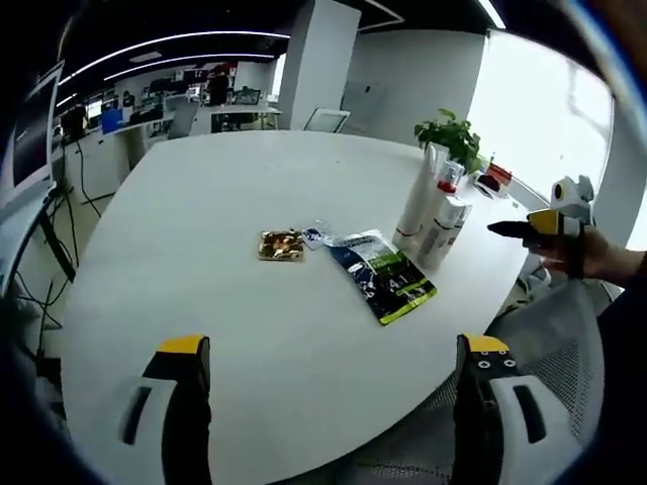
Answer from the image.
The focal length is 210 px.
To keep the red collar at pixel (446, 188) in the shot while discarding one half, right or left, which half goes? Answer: left
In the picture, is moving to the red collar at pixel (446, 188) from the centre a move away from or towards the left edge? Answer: away from
